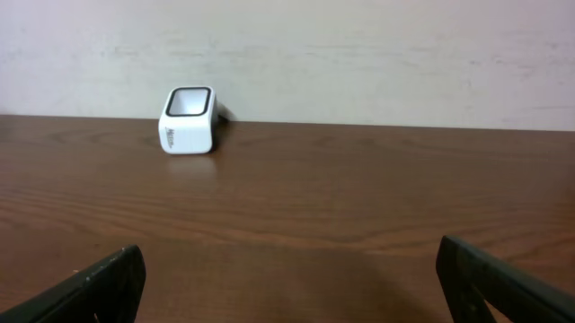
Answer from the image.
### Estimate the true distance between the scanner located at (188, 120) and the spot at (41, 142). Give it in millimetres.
323 mm.

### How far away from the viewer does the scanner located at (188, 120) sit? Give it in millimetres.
470 mm.

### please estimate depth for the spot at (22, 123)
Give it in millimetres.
634 mm.

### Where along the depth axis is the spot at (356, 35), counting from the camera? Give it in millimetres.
515 mm.

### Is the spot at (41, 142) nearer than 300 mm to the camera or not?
No.

